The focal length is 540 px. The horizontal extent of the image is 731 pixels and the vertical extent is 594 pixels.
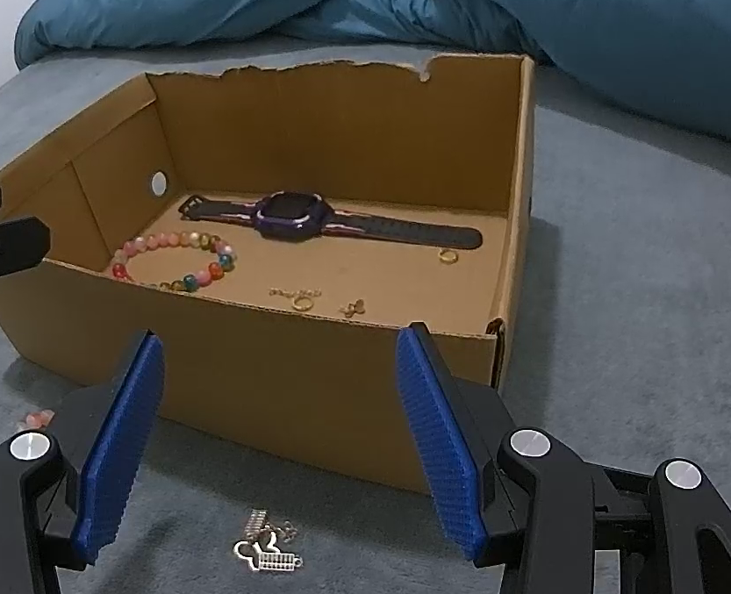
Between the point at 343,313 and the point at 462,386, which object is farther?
the point at 343,313

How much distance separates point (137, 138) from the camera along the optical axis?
38.2 cm

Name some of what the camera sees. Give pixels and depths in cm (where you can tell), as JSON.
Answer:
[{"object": "purple watch", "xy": [291, 217], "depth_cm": 36.7}, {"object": "multicoloured bead bracelet", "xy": [173, 258]}, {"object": "gold ring", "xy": [447, 256]}, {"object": "open cardboard box", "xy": [269, 353], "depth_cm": 18.0}]

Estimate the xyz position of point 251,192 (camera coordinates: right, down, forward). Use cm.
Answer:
(-9.1, -8.3, 42.1)

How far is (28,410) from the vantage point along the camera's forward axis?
0.905 feet

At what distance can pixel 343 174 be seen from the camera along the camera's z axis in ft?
1.252

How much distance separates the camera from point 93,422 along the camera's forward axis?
0.082 metres

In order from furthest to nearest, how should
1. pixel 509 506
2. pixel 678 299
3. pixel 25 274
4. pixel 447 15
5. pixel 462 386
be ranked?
pixel 447 15
pixel 678 299
pixel 25 274
pixel 462 386
pixel 509 506

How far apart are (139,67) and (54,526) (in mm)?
836

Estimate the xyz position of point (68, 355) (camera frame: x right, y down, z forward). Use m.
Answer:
(-0.160, 0.037, 0.263)

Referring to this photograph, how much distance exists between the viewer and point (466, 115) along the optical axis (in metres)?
0.323

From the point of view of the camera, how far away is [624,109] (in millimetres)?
446

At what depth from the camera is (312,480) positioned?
23.8 cm

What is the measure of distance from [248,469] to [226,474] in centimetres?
1.1

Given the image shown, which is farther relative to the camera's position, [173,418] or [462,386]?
[173,418]

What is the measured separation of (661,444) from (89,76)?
88.8 cm

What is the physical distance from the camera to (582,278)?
31.2 centimetres

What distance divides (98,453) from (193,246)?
0.321m
